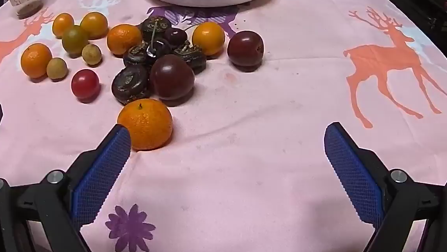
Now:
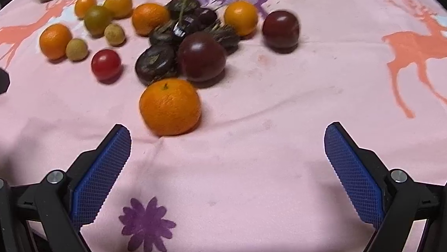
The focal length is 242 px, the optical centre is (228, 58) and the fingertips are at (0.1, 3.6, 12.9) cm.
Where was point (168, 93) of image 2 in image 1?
[142, 112]
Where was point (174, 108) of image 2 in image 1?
[148, 126]
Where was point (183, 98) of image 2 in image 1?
[156, 116]
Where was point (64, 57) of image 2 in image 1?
[45, 76]
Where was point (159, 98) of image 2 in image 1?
[134, 116]
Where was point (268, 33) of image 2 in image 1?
[233, 54]
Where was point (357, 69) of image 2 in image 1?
[318, 84]
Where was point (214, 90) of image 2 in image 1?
[184, 108]
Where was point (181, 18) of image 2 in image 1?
[153, 39]
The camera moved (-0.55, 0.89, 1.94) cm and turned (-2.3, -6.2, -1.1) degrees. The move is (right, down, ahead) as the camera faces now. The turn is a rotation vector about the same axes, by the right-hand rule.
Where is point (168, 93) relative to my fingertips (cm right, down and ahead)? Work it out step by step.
In image 1: (142, 112)
Lens distortion: small
Without the rotation = (142, 112) rotated by (2.3, 6.2, 1.1) degrees = (170, 99)
Shift in y = 99 - 93 = 6 px, too small to triangulate
Estimated depth ~ 15.5 cm
Right of the camera ~ -4.0 cm
Down from the camera ~ 2.3 cm
Offset = (right, down, depth) - fingertips = (-4.0, 2.3, 15.5) - (0.1, 3.6, 12.9) = (-4.1, -1.3, 2.6) cm
Between the fingers? no
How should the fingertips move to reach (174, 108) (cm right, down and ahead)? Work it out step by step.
In image 1: (148, 126)
Lens distortion: small
Without the rotation = (148, 126) rotated by (2.3, 6.2, 1.1) degrees = (176, 113)
Shift in y = 113 - 108 = 5 px, too small to triangulate
Estimated depth ~ 15.0 cm
Right of the camera ~ -3.5 cm
Down from the camera ~ 3.2 cm
Offset = (right, down, depth) - fingertips = (-3.5, 3.2, 15.0) - (0.1, 3.6, 12.9) = (-3.6, -0.4, 2.1) cm
Between the fingers? no
